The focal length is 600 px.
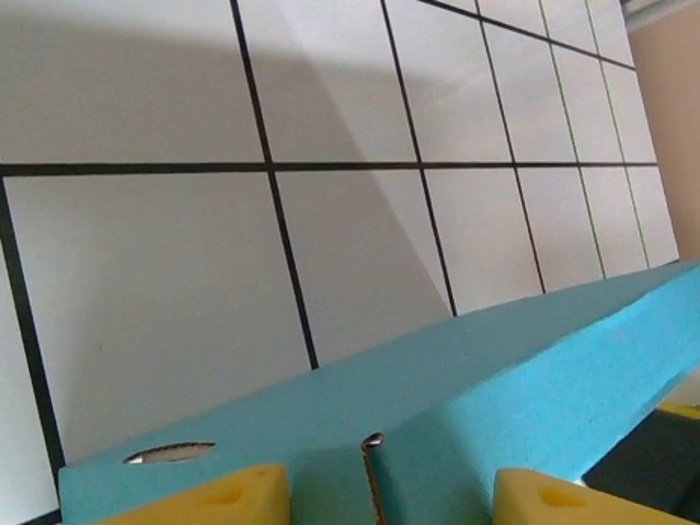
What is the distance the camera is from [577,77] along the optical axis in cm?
48.6

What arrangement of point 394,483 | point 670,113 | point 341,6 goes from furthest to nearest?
point 670,113, point 341,6, point 394,483

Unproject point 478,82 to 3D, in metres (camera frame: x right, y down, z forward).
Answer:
(0.082, -0.114, 0.375)

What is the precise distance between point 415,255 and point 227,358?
120 millimetres

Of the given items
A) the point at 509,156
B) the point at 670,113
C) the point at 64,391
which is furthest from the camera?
the point at 670,113

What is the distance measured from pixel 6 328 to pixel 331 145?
0.15 meters

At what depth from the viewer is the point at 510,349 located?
5.18 inches

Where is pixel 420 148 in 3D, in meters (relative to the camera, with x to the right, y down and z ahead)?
(0.038, -0.061, 0.319)

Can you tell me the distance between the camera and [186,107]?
0.23m

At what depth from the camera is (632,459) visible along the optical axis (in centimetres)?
21.8

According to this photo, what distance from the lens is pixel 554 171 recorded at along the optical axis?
426 millimetres

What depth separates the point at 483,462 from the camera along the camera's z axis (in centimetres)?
9.5

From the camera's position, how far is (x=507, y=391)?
10.7 cm

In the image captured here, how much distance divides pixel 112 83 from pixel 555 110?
341 millimetres

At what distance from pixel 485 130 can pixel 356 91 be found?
0.11 m

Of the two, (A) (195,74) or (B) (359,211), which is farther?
(B) (359,211)

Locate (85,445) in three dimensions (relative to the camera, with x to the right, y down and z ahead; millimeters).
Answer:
(-78, 54, 179)

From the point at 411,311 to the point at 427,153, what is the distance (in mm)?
90

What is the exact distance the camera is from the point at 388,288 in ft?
0.92

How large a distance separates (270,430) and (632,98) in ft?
1.91

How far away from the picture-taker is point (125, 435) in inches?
7.36

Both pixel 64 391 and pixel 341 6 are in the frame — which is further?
pixel 341 6

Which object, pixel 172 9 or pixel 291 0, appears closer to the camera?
pixel 172 9
